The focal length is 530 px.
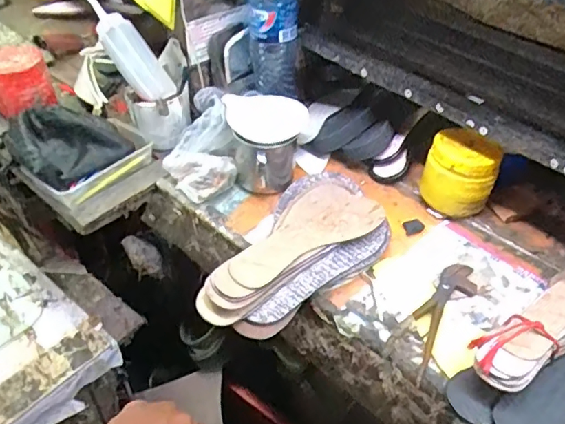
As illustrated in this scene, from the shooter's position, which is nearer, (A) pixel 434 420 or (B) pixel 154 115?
(A) pixel 434 420

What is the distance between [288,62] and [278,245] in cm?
32.0

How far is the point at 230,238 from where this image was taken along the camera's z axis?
701 millimetres

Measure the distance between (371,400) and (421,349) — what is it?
8.6 centimetres

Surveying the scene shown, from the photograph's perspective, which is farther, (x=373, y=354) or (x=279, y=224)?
(x=279, y=224)

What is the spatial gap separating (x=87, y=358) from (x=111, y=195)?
0.232m

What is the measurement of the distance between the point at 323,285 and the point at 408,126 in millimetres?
306

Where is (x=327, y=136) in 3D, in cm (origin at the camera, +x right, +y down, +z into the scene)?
(7.0, -11.5, 80.2)

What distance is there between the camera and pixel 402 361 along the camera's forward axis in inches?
22.15

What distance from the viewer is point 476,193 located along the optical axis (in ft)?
2.291

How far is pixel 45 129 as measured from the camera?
760 mm

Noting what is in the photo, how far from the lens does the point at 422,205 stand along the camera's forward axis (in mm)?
758

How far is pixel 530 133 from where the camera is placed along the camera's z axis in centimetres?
62.3

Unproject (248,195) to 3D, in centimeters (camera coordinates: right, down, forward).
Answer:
(-4.9, -2.4, 76.6)

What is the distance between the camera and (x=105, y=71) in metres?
0.904

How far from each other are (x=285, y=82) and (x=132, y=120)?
0.247 meters

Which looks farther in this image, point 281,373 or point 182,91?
point 281,373

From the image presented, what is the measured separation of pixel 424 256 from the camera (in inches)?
26.64

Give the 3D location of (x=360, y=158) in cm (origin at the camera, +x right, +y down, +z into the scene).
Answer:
(11.9, -8.1, 79.5)

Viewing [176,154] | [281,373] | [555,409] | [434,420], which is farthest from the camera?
[281,373]

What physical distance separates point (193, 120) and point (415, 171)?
0.339 metres

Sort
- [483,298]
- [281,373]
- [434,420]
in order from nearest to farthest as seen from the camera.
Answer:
[434,420] → [483,298] → [281,373]

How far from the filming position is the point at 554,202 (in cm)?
75.3
